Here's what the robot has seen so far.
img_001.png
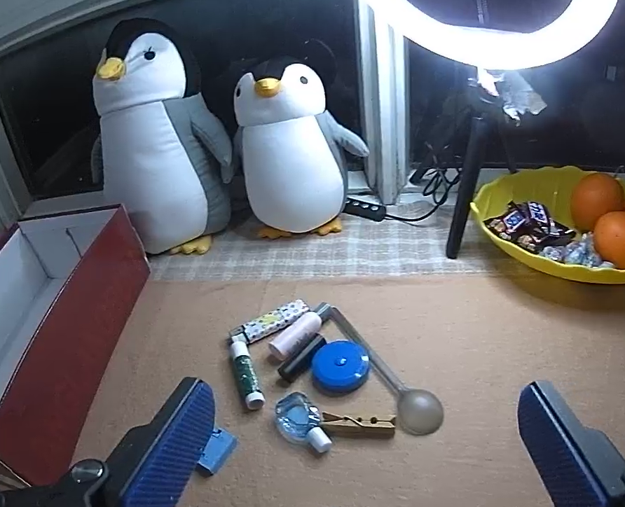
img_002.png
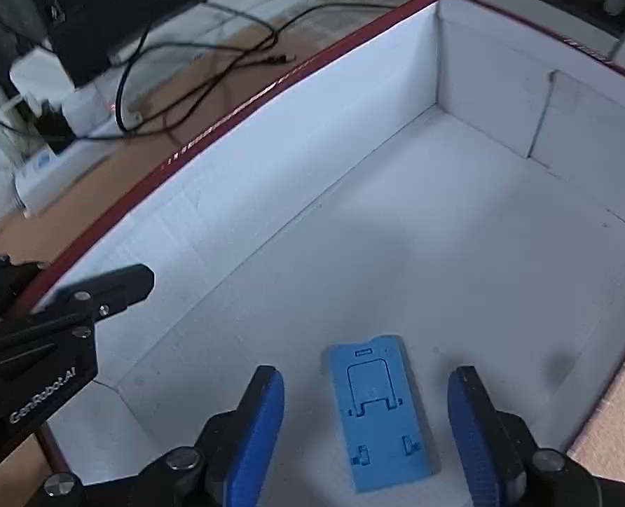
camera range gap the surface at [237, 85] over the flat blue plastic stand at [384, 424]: 16.8 centimetres
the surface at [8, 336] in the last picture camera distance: 11.9 centimetres
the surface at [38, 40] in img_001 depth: 50.8 centimetres
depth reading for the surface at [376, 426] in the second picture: 19.1 centimetres
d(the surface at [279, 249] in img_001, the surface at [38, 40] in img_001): 50.9 centimetres
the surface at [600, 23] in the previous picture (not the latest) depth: 24.8 centimetres
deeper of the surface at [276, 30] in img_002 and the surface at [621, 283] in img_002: The surface at [276, 30] in img_002
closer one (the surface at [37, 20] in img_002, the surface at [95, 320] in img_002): The surface at [95, 320] in img_002
